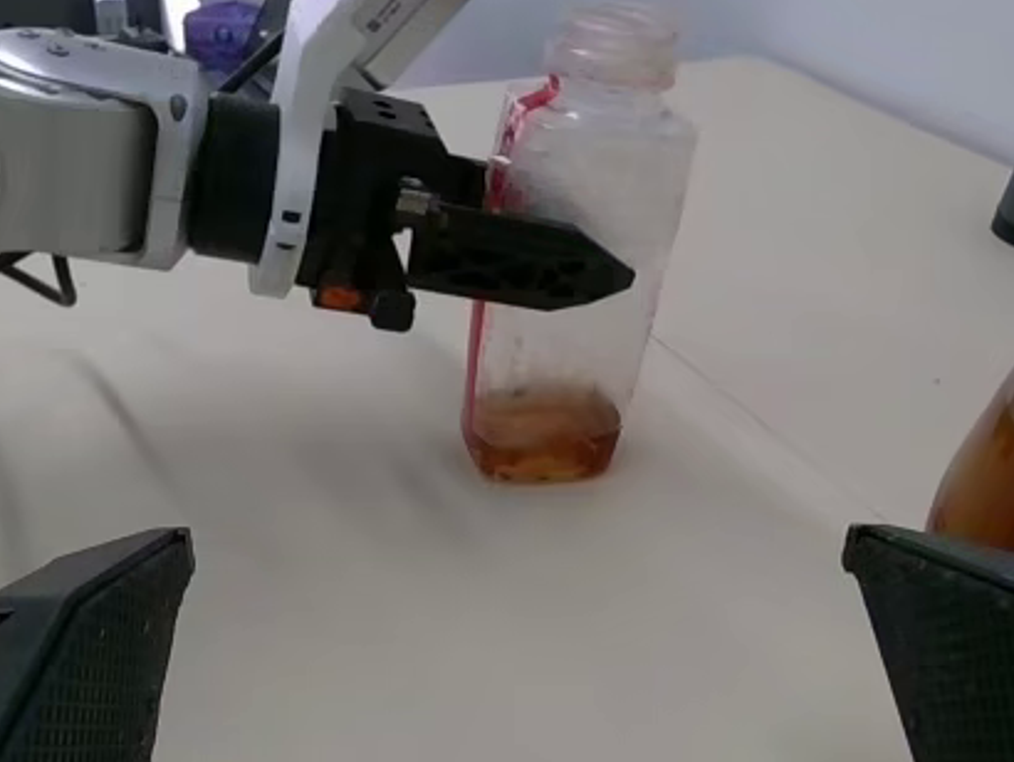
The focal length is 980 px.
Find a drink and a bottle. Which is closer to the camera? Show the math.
Drink: pixel (530, 436), depth ≈ 36.1 cm
Bottle: pixel (592, 147), depth ≈ 29.2 cm
Compare the depths: 29.2 < 36.1
Closer: bottle
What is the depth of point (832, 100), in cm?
81.3
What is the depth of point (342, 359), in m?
0.434
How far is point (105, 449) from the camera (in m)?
0.374
